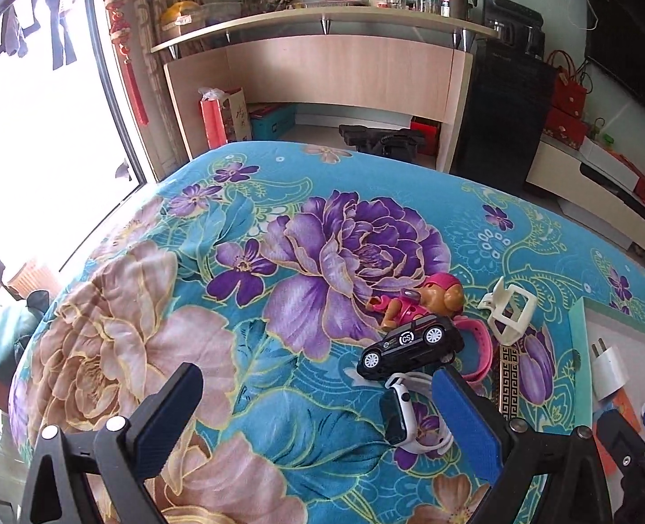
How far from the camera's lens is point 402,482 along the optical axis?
0.431 ft

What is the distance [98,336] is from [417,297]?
292mm

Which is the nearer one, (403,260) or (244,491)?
(244,491)

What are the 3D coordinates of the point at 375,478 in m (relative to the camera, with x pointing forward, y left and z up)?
(0.134, -0.035, -0.137)

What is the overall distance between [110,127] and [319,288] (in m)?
1.594

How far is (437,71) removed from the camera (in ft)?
3.163

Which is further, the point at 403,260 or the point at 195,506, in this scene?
the point at 403,260

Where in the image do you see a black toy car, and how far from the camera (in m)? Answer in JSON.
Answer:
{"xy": [411, 347], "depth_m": 0.158}

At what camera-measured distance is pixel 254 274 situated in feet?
0.811

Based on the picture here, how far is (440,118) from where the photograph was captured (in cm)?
114.0

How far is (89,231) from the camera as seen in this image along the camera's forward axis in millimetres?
1124

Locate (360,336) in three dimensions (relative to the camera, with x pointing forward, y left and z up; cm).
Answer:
(21.0, -3.0, -5.9)

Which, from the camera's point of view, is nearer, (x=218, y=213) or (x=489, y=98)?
(x=218, y=213)

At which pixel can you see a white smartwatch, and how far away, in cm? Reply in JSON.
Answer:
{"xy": [408, 421], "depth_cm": 13.5}

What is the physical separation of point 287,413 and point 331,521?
0.083 meters

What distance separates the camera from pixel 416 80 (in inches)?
40.85

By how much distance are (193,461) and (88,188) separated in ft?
6.310

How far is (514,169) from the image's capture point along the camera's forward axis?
0.988 metres

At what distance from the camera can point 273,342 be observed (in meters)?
0.205
